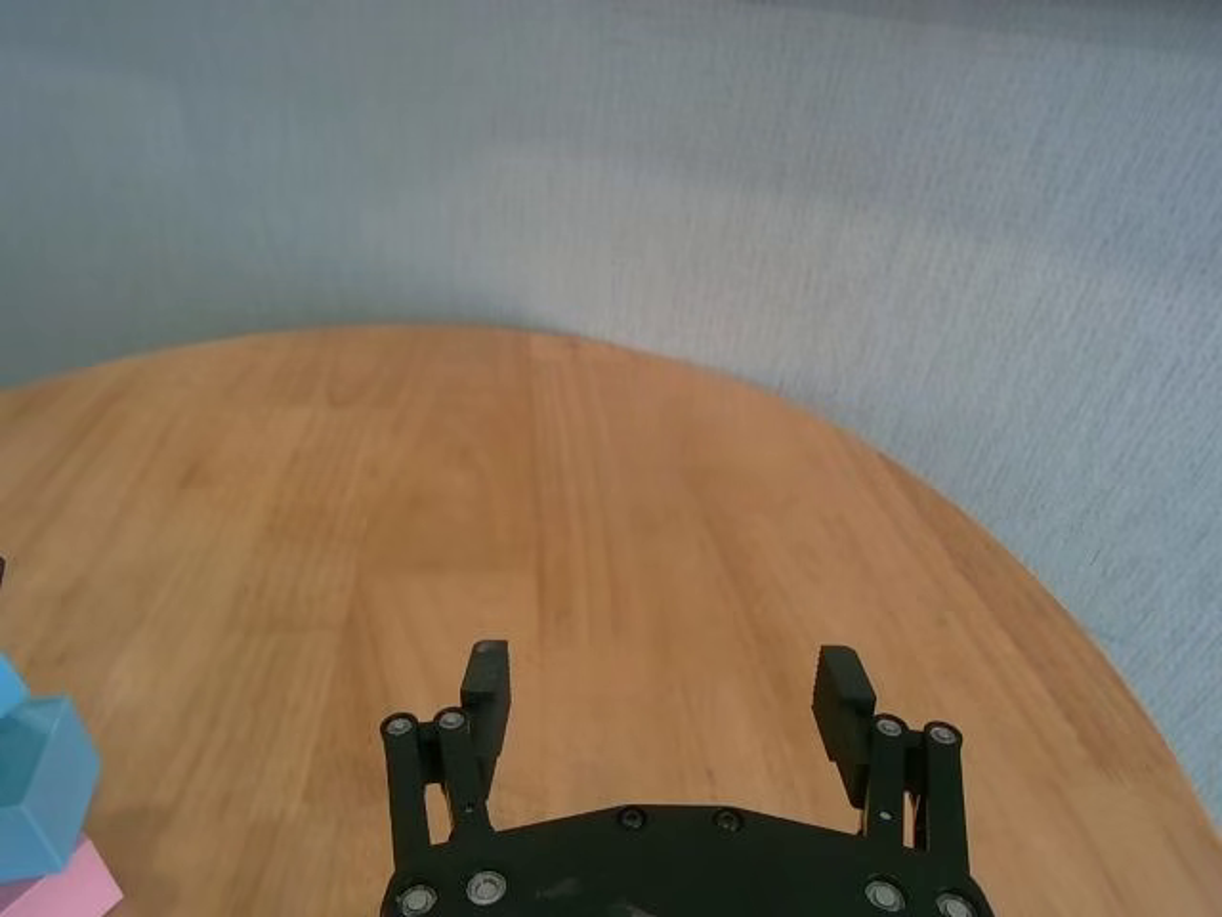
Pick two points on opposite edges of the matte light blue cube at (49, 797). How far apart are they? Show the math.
True span ≈ 4.0 cm
Opposite edges: (49, 698), (49, 872)
Apparent span = 872 − 698 = 174 px
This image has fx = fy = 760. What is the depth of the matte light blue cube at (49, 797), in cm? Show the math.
Distance from the camera = focal length × true span / apparent span = 760 × 4.0 / 174 = 17.5 cm
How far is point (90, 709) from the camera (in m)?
0.253
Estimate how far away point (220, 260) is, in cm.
61.9
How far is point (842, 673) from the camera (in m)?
0.157
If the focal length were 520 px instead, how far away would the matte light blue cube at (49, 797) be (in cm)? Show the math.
Distance from the camera = focal length × true span / apparent span = 520 × 4.0 / 174 = 12.0 cm
